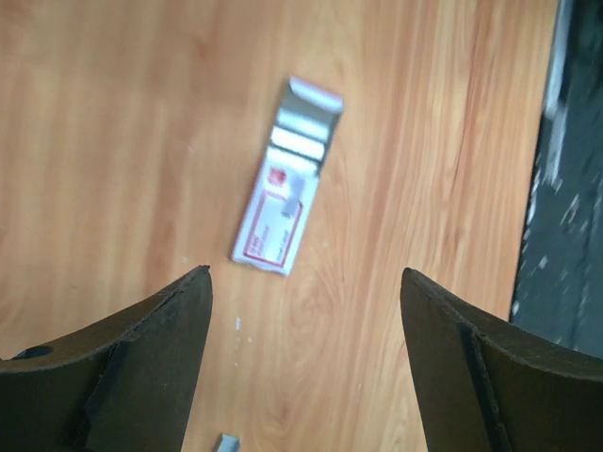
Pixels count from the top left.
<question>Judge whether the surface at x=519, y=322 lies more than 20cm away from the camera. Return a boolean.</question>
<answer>True</answer>
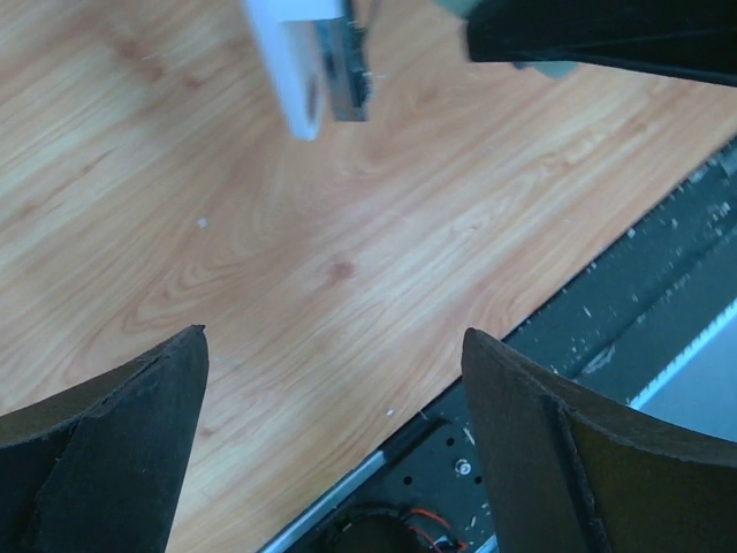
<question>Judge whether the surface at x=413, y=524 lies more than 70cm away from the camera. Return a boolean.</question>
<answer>False</answer>
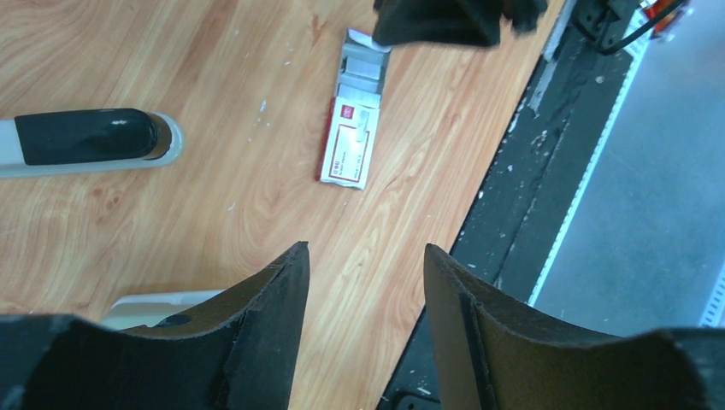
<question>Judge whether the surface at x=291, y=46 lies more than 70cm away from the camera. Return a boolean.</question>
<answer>False</answer>
